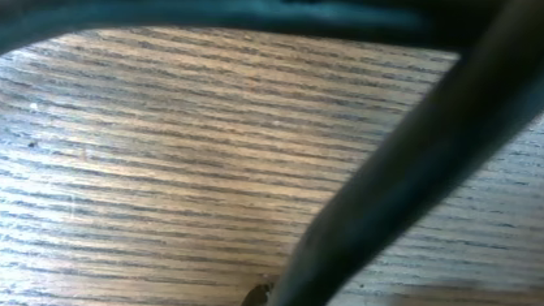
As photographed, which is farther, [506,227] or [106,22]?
[506,227]

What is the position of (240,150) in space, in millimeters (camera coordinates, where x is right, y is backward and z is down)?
(-6, -85, 0)

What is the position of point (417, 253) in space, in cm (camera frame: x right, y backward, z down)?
(3.4, -9.8, 2.4)

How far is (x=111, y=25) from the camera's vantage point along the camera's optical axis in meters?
0.072

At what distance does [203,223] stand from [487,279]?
7.2cm

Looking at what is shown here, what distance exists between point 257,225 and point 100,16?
0.164 ft

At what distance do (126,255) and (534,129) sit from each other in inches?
3.65

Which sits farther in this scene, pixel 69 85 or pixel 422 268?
pixel 422 268

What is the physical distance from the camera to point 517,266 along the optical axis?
0.339ft

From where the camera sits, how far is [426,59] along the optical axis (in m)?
0.084

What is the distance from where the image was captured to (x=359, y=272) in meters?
0.098

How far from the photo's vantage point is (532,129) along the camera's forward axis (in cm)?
9.2

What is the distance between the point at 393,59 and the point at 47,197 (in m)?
0.073

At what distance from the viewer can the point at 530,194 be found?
0.097 metres

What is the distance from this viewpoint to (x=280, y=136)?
3.35 inches

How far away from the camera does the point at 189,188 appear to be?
0.086m

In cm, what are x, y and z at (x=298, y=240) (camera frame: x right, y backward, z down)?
(0.6, -9.3, 1.9)

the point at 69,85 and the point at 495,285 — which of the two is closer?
the point at 69,85

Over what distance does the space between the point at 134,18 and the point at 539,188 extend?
0.310ft

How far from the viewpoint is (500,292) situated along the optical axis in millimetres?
105

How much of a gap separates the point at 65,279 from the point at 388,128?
0.075 metres
